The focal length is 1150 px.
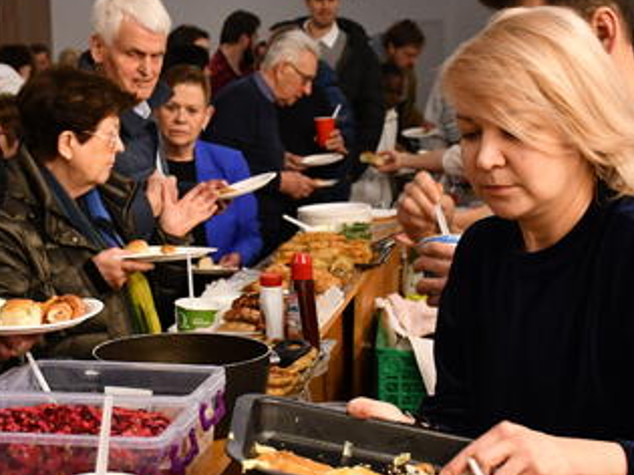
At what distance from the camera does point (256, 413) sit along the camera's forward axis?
6.88 ft

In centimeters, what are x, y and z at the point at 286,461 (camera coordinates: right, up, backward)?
(-5, -37, -187)

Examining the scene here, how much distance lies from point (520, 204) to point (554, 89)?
200mm

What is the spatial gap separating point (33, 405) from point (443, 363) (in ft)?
2.63

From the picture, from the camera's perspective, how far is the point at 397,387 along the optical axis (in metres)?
3.86

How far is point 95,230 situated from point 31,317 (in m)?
0.93

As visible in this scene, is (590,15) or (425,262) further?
(425,262)

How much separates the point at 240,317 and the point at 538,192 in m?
1.64

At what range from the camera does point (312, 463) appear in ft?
6.23

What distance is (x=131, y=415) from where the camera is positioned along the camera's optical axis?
81.4 inches

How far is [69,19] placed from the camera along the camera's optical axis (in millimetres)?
15450

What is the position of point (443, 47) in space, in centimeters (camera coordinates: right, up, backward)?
(183, 275, -1673)

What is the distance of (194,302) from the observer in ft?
10.6

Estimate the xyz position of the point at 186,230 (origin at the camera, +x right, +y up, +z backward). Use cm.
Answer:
(-46, 2, -405)

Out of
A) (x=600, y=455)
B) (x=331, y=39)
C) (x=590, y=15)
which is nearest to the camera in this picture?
(x=600, y=455)

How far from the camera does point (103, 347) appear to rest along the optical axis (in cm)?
258

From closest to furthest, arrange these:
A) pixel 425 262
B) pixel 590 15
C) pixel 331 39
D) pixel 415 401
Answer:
pixel 590 15 < pixel 425 262 < pixel 415 401 < pixel 331 39

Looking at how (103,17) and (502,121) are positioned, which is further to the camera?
(103,17)

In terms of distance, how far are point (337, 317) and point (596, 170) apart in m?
1.92

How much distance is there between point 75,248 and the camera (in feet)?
10.3

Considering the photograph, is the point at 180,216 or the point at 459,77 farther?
the point at 180,216

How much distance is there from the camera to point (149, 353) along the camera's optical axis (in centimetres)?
259

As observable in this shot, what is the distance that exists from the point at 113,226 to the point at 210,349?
3.59ft
